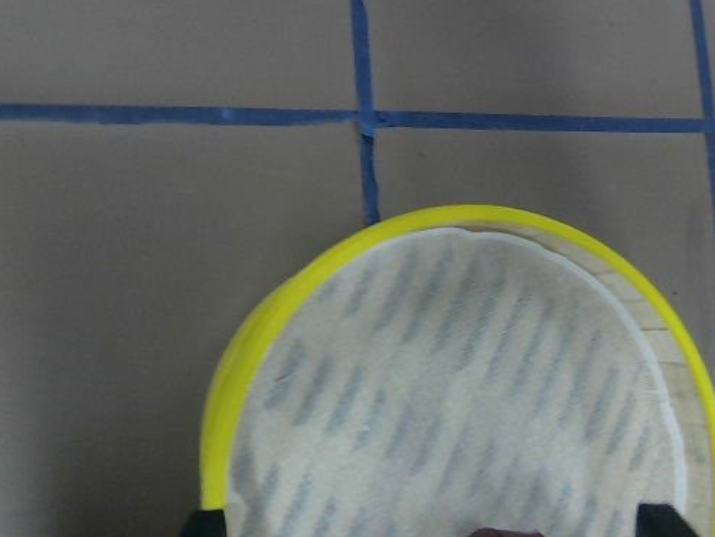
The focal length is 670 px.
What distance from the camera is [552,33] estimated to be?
430 mm

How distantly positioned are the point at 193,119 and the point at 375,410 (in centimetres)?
19.1

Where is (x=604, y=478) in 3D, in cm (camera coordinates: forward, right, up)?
(30.8, 11.6, -9.8)

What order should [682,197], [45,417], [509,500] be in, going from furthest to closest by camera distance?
1. [682,197]
2. [45,417]
3. [509,500]

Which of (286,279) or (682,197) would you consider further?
(682,197)

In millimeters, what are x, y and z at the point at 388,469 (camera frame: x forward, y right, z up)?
(285, 13, -86)

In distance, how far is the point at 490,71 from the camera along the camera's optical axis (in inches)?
16.37

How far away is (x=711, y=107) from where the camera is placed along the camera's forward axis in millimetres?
454

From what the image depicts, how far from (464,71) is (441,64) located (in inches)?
0.60

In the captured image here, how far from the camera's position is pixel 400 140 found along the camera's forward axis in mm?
396

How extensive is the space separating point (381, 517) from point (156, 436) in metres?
0.132

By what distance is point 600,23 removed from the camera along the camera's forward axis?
1.442ft

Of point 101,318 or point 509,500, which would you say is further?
point 101,318

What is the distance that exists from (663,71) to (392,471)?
1.094ft

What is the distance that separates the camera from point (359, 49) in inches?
15.61

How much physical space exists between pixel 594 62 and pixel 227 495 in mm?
350

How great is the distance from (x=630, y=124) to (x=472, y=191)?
12.4 cm

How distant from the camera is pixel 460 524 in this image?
29.0 centimetres

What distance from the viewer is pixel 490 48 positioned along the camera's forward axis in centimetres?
41.8

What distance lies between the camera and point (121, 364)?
13.63 inches

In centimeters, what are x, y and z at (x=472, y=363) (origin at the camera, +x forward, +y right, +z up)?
(29.9, 5.2, -4.3)

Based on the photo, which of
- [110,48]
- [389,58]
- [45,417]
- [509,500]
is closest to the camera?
[509,500]

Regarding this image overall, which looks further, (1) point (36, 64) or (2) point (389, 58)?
(2) point (389, 58)
